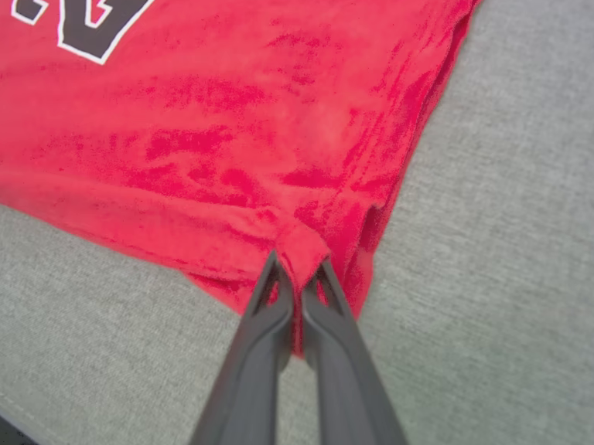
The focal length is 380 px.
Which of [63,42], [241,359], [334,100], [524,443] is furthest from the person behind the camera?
[63,42]

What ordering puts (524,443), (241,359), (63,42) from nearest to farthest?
(241,359)
(524,443)
(63,42)

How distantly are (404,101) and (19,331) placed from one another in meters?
0.19

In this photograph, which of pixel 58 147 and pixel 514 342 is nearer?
pixel 514 342

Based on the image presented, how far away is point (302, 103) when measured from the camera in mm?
159

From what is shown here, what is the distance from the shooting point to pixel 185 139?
0.16 m

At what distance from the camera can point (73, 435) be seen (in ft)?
0.49

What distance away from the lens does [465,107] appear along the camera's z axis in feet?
0.50

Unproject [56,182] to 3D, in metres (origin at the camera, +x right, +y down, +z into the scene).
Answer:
(-0.107, -0.018, 0.165)

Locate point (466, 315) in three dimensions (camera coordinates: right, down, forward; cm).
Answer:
(5.9, 3.2, 13.1)

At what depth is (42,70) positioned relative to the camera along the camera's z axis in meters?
0.19

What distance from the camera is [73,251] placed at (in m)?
0.16

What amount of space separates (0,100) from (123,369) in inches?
5.90

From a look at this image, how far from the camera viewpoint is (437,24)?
16.3cm

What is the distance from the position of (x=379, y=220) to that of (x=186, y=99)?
100 millimetres

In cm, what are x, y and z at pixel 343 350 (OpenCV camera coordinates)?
(0.9, 2.4, 7.1)

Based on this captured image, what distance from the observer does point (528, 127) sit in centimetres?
14.7

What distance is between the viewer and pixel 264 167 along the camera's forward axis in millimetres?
153

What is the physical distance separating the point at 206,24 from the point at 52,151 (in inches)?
3.65

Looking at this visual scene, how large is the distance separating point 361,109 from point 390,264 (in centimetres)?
6.4

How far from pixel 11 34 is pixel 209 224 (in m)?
0.16

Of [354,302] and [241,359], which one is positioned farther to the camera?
[354,302]

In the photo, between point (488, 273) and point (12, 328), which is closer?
point (488, 273)
